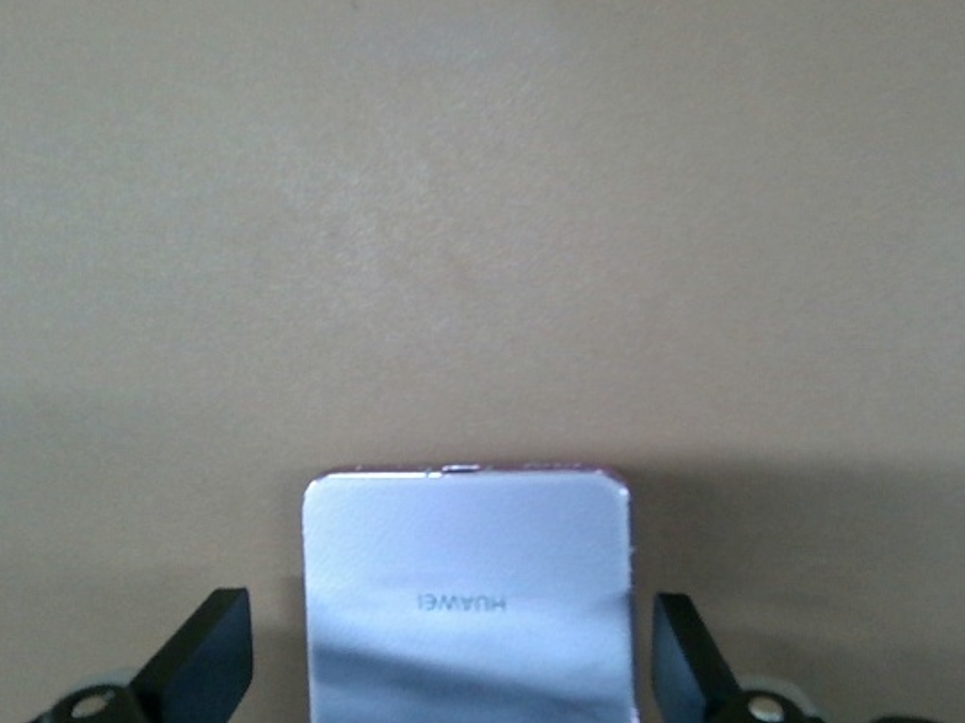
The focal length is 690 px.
Is the fingertip distance to the pale lilac-white phone at (464, 624) shorter than 30 millimetres? Yes.
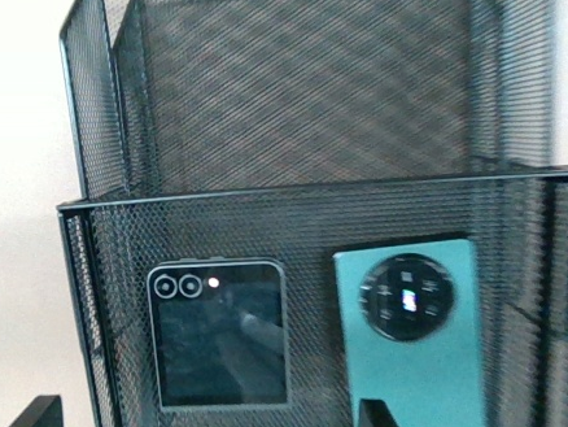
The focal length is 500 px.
Is the fingertip distance to the black phone at (219, 334) shorter than 300 millimetres? Yes.
